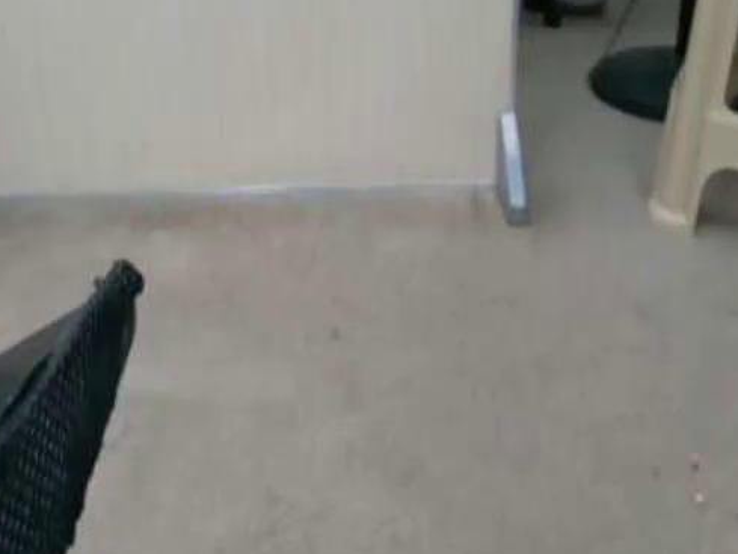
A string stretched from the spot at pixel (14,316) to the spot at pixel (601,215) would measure 927 mm.
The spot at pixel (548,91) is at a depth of 1772 mm.
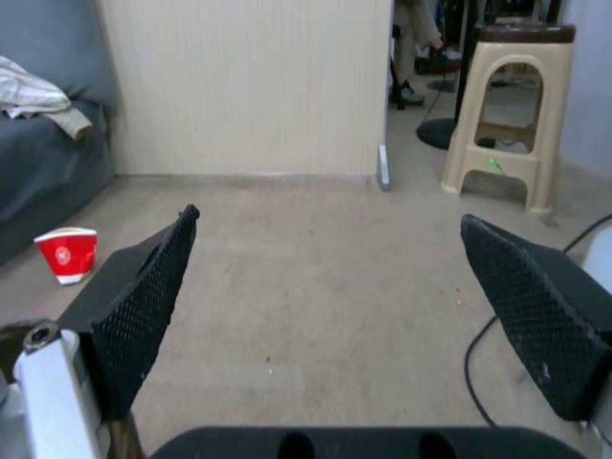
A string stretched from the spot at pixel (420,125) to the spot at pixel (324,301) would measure 1436 mm.
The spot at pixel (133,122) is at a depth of 1325 mm.
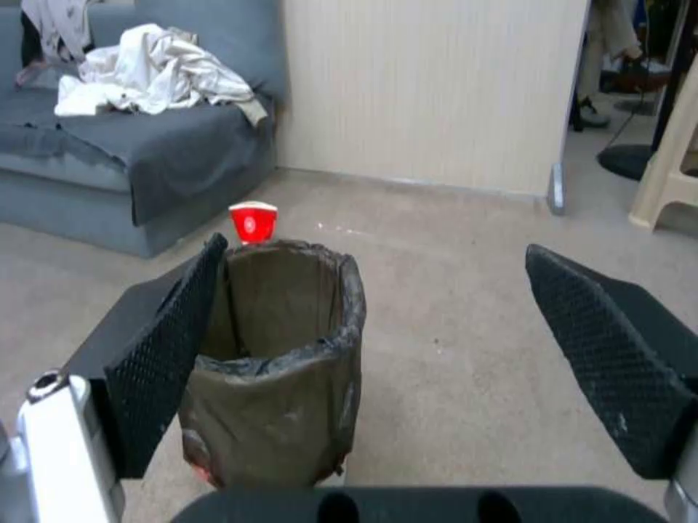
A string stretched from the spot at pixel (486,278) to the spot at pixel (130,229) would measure 1028 mm.
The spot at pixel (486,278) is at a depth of 991 mm.
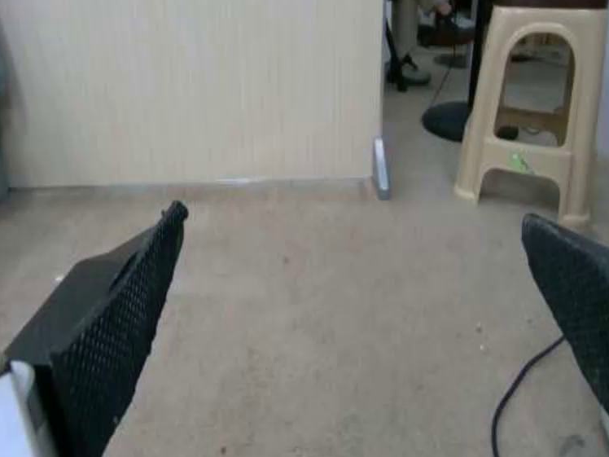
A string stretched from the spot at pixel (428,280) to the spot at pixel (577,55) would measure 566 mm.
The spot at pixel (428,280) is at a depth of 905 mm.
